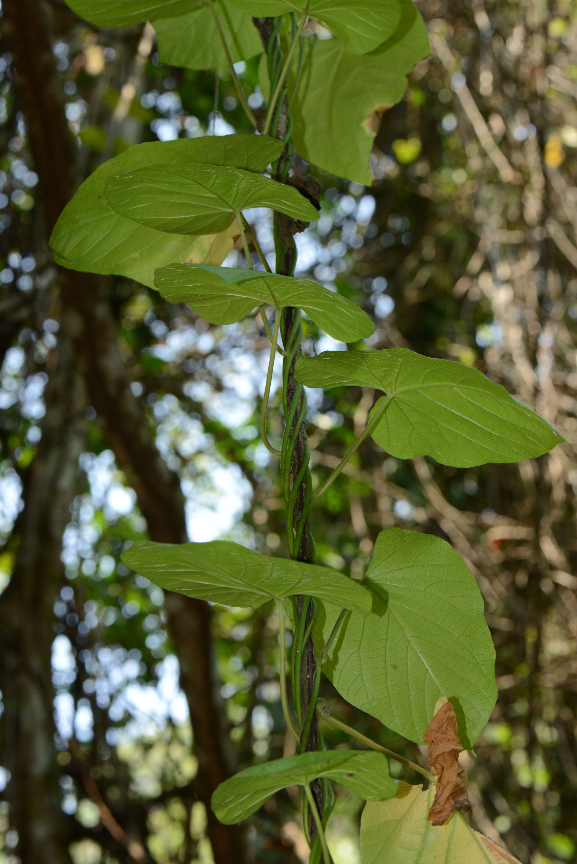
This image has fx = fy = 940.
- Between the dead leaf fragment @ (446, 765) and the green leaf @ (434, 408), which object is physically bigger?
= green leaf
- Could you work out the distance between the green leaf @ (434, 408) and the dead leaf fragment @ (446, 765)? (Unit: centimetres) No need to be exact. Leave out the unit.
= 18
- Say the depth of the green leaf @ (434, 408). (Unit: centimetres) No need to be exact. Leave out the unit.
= 52
